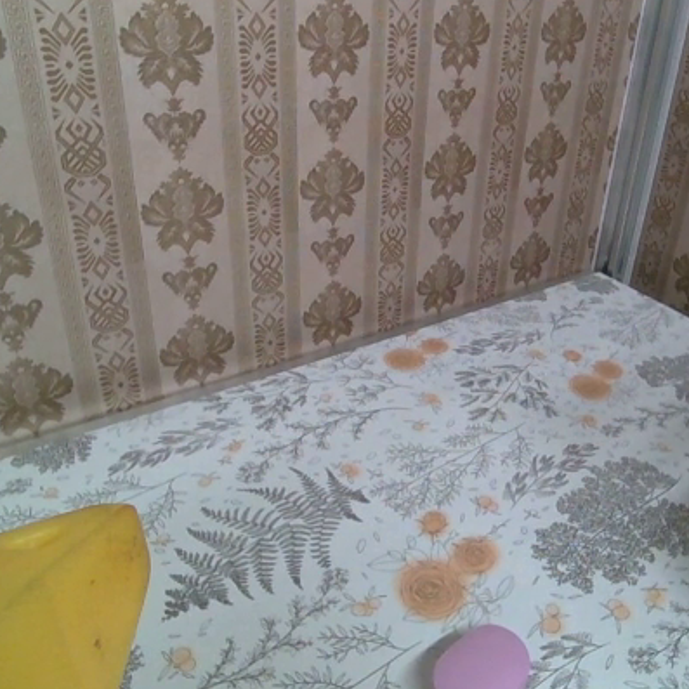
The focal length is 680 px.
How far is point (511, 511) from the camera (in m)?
0.501
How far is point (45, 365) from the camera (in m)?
0.548
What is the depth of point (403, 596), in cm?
42.9
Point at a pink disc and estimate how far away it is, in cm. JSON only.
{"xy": [481, 662], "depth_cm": 36.6}
